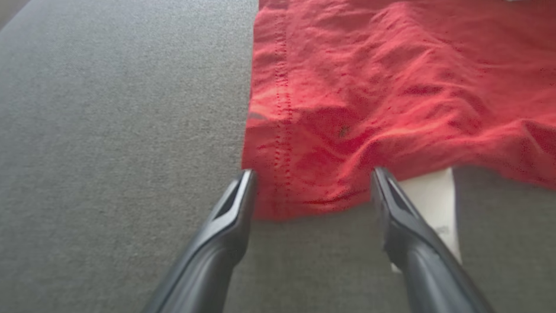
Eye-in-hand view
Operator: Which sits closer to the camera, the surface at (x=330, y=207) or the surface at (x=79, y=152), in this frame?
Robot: the surface at (x=330, y=207)
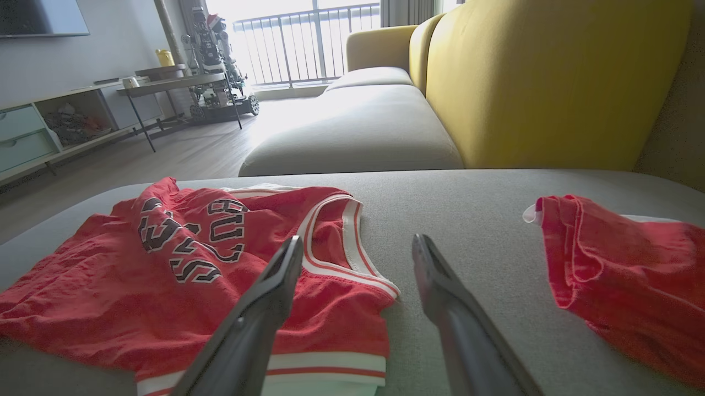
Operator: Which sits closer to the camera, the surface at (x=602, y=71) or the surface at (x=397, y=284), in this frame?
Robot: the surface at (x=397, y=284)
